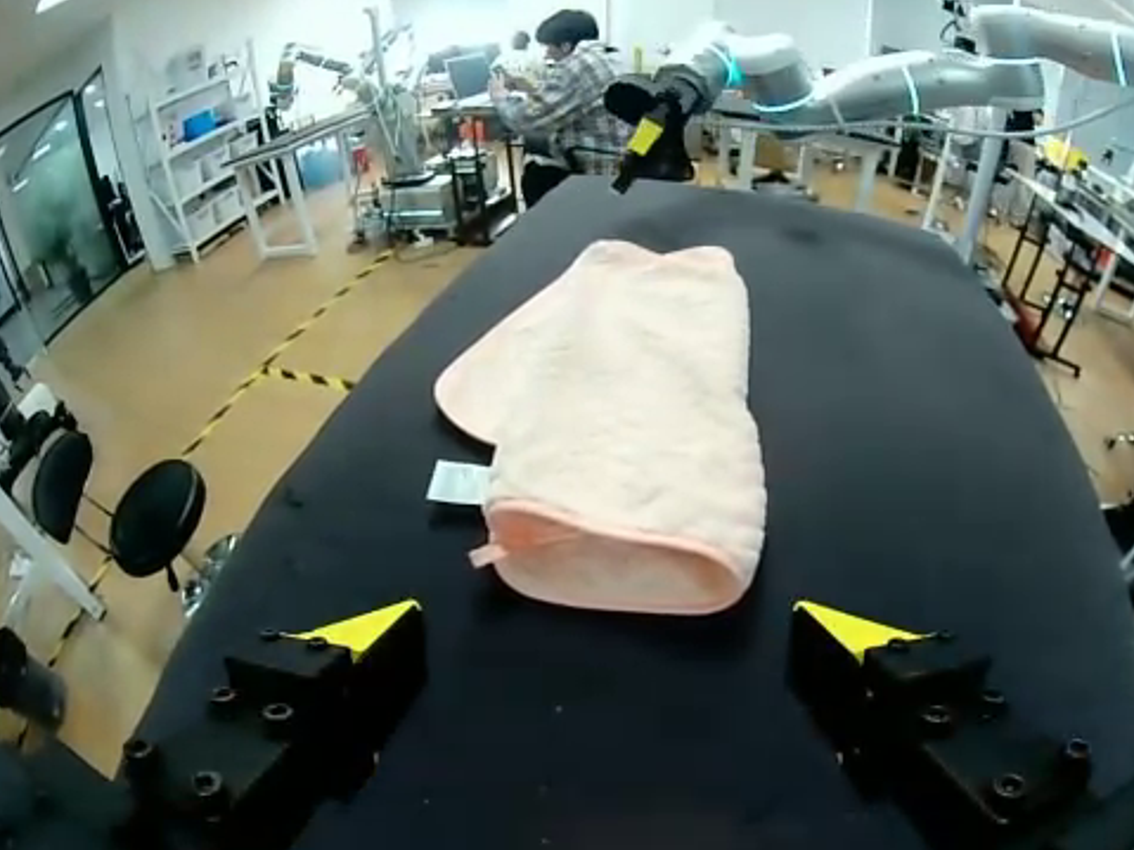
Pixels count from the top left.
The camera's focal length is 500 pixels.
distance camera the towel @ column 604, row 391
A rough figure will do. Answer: 34 cm
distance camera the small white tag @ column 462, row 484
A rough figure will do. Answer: 31 cm
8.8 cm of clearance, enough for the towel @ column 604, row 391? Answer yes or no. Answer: no
